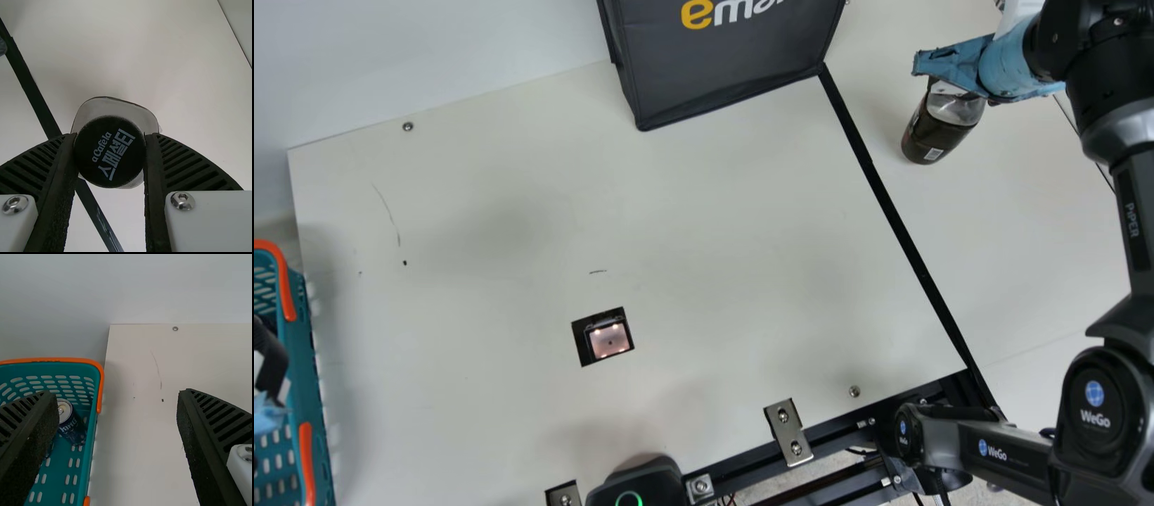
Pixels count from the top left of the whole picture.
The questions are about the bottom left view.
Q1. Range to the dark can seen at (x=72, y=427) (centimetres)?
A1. 42.3 cm.

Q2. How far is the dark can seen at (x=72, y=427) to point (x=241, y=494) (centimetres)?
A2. 39.5 cm.

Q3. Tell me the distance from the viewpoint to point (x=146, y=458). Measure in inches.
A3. 14.0 in.

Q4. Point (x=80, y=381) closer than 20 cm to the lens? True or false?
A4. False.

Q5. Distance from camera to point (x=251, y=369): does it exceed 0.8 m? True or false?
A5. False.

